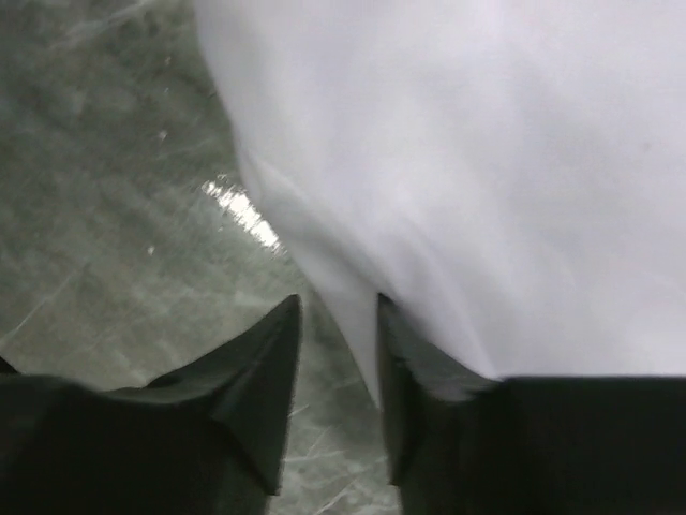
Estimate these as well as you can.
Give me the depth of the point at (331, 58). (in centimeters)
14.6
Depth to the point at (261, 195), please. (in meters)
0.159
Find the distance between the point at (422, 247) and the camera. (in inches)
6.0
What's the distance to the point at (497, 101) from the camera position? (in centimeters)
14.8
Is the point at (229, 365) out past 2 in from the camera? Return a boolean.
true
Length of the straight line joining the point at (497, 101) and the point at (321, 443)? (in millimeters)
149
